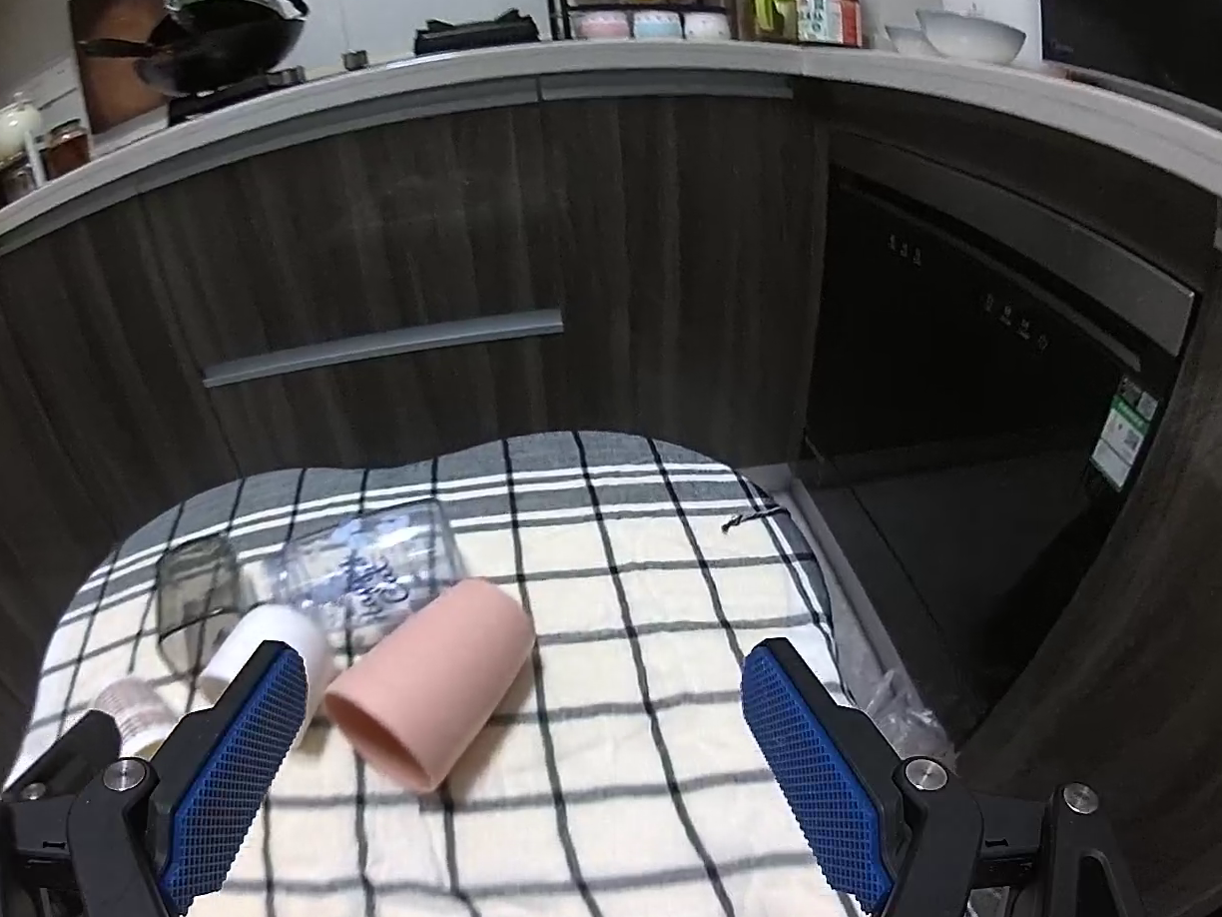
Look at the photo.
The physical width of the pink cup located at (411,706) comes out to 7 centimetres.
